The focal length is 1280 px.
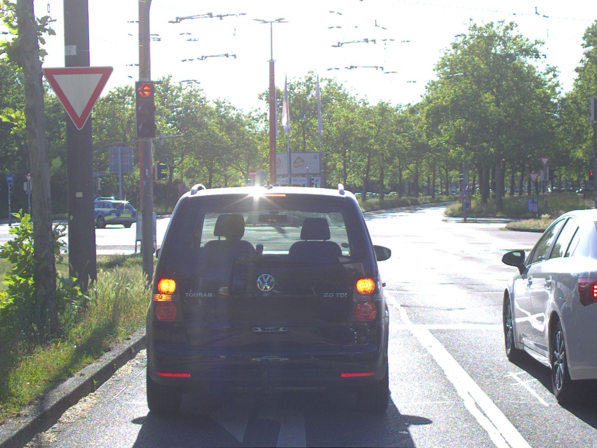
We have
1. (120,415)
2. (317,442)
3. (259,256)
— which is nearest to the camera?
(317,442)

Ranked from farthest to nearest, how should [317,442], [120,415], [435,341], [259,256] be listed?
[435,341]
[259,256]
[120,415]
[317,442]

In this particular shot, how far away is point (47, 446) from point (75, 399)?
1.19 meters

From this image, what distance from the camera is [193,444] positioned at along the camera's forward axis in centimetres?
812

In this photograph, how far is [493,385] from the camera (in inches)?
422

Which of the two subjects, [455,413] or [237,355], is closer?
[237,355]

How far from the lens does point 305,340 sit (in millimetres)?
8543

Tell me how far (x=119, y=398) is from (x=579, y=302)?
358 centimetres

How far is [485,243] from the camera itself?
142ft

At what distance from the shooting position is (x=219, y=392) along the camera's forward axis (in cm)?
889

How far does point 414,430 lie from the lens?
8564mm

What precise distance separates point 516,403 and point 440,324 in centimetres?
604

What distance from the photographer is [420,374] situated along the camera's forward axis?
11.4 metres

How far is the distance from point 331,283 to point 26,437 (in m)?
2.23

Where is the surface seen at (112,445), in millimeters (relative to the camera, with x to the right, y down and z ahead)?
(-1171, 1385, 8055)

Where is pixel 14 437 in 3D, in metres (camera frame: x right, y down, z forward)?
(-1.68, 1.26, 7.59)

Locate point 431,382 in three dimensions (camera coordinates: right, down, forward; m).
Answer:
(1.12, 1.33, 10.77)

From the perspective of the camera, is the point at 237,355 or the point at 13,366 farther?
the point at 13,366

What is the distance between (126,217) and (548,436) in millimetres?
60147

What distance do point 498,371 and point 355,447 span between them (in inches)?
153

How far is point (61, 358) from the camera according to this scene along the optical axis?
11020 mm

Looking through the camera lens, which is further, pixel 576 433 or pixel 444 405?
pixel 444 405

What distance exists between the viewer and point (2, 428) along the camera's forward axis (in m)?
7.91
